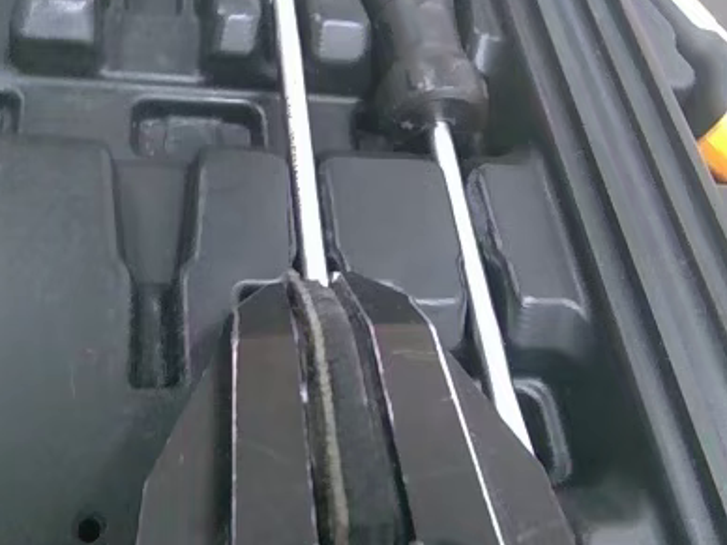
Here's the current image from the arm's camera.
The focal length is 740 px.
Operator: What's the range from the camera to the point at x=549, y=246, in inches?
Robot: 5.0 in
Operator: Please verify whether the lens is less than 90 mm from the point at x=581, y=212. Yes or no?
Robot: no
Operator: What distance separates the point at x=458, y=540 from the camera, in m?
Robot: 0.060 m
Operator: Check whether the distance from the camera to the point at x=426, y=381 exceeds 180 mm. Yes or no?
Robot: no
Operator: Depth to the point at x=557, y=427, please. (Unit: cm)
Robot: 12.0 cm
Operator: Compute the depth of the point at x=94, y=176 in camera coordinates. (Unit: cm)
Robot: 11.0 cm
